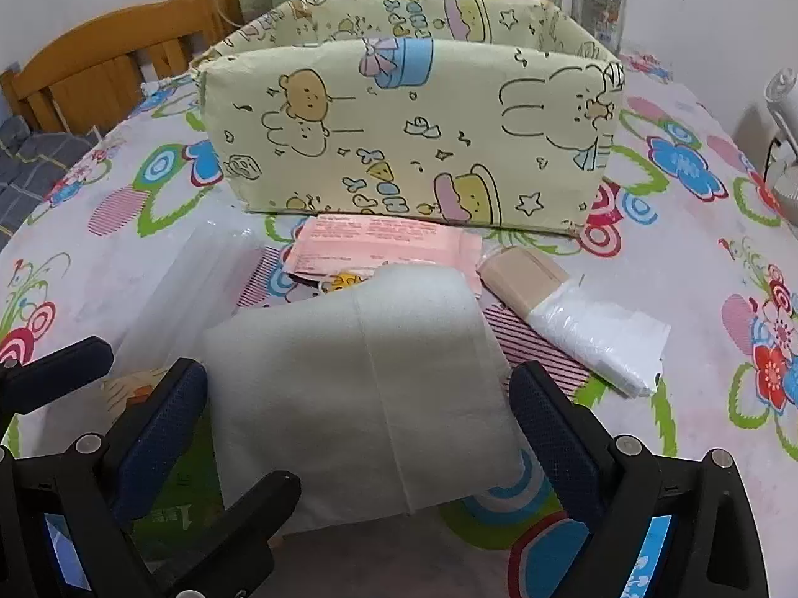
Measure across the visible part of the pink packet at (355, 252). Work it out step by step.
Physical span ≈ 9.6 cm
Opposite edges: (288, 250), (480, 258)
Span in pixels = √((480 − 288)² + (258 − 250)²) = 192 px
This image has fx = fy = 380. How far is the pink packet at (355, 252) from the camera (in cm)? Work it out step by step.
Distance = focal length × physical span ÷ span in pixels = 380 × 9.6 ÷ 192 = 19.0 cm
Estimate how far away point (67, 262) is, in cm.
22.2
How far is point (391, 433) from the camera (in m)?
0.09
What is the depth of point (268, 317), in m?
0.12
